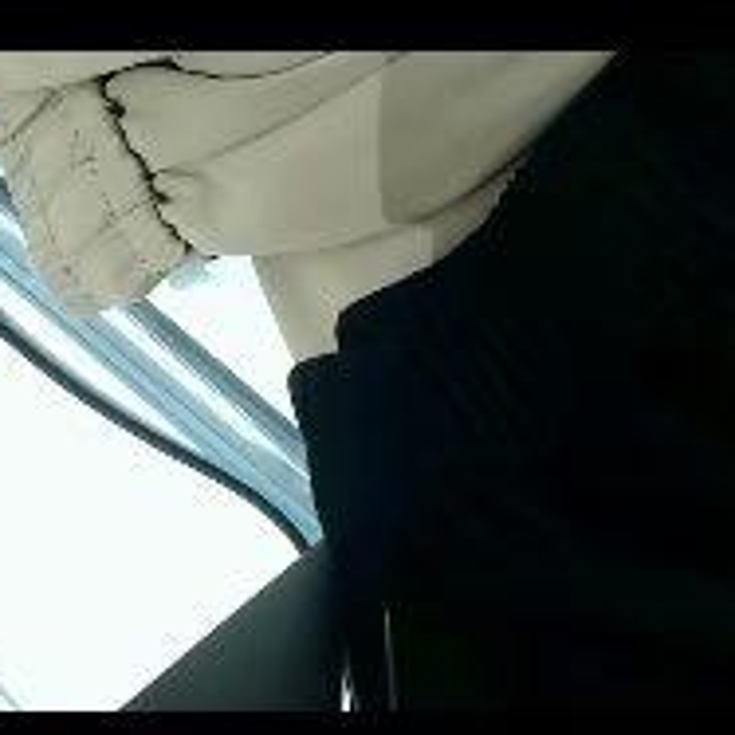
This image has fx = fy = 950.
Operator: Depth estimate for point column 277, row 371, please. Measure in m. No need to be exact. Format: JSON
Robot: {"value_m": 0.29}
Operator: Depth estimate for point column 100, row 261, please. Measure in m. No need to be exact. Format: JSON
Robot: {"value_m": 0.26}
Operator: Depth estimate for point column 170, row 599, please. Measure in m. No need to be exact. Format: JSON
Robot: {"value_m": 0.31}
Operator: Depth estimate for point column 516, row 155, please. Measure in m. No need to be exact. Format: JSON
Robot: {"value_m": 0.21}
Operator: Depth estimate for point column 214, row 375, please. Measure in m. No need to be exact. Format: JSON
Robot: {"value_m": 0.29}
